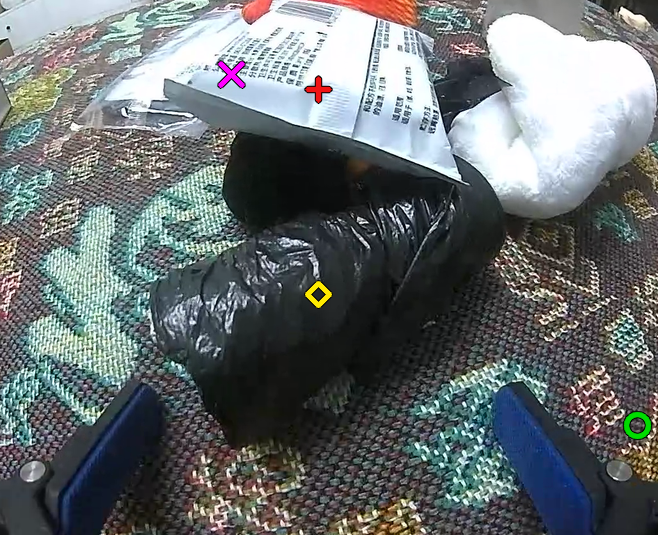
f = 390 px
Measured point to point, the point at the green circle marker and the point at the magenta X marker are 18 cm apart.
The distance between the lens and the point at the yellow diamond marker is 9 cm.
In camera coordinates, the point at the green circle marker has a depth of 10 cm.
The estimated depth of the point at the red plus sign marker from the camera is 10 cm.
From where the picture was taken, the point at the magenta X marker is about 10 cm away.
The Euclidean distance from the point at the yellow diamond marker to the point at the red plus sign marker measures 6 cm.
